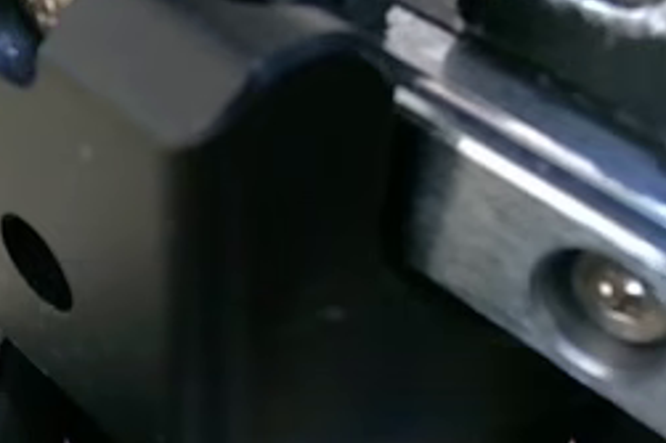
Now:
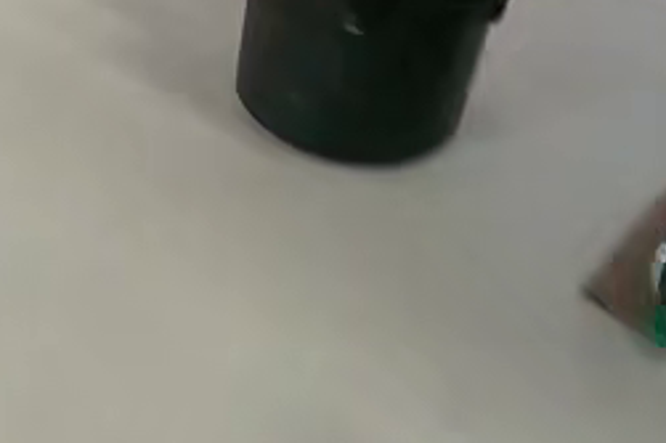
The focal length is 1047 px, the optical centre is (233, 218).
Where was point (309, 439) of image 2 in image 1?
out of view
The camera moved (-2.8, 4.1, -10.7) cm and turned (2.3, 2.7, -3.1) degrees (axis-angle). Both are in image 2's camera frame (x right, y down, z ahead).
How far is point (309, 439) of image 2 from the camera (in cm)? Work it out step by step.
Same point in image 1: out of view, so can't triangulate
Depth ≈ 15.8 cm
